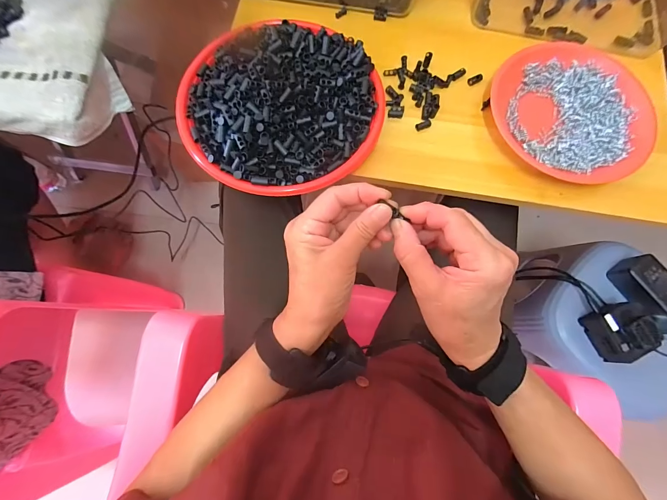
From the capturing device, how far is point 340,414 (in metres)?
0.280

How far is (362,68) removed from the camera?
37.0 cm

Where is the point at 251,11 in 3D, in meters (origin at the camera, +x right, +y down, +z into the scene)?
(-0.118, -0.344, 0.452)

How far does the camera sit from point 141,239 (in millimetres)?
880

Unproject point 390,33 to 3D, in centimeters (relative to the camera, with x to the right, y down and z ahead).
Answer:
(7.9, -30.3, 43.8)

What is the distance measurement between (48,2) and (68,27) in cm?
5.8

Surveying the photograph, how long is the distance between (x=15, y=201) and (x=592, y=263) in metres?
0.989

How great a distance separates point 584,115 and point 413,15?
26.3cm

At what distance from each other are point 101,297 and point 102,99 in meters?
0.375

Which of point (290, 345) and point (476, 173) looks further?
point (476, 173)

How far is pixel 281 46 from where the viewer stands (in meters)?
0.359

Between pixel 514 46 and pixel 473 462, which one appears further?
pixel 514 46

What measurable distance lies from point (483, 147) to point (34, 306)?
2.079 feet

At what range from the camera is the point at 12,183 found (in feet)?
1.630

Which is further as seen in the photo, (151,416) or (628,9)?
(628,9)

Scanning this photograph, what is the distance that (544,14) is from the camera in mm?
441

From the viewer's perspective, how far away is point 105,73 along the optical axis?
17.14 inches

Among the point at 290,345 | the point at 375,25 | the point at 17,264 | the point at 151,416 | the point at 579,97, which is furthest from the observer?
the point at 17,264

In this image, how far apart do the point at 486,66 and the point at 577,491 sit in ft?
1.525

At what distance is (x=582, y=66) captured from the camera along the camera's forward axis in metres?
0.401

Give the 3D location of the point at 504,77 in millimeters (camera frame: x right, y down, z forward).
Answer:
(212, -215, 389)

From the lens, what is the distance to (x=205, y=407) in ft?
0.882

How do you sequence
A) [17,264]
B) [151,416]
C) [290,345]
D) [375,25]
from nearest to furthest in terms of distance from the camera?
[290,345] → [151,416] → [375,25] → [17,264]
